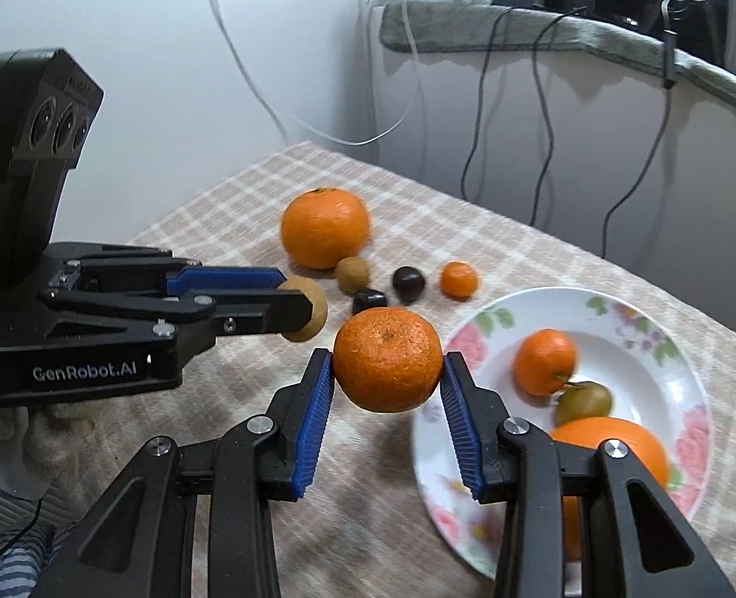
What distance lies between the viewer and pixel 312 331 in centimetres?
15.7

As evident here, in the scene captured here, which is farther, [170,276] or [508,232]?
[508,232]

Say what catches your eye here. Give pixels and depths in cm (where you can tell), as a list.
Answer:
- plate [684, 367]
- mandarin [387, 360]: 10.7 cm

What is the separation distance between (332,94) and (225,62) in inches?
7.75

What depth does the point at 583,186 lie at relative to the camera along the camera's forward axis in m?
0.38

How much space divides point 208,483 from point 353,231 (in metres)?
0.21

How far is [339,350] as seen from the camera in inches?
4.56

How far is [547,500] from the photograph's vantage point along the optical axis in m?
0.05

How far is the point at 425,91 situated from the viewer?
455 millimetres

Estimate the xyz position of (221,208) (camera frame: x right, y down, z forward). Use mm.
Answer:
(-170, -101, 364)

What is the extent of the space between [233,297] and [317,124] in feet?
1.50

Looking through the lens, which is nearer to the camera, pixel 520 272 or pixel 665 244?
pixel 520 272

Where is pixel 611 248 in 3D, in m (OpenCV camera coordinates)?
(0.343, -0.066, 0.395)

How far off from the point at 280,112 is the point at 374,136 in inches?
8.26

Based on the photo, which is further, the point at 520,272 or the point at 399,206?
the point at 399,206

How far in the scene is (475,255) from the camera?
0.890 ft

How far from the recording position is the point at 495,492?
67 mm

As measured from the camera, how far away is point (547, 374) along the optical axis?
0.16 meters
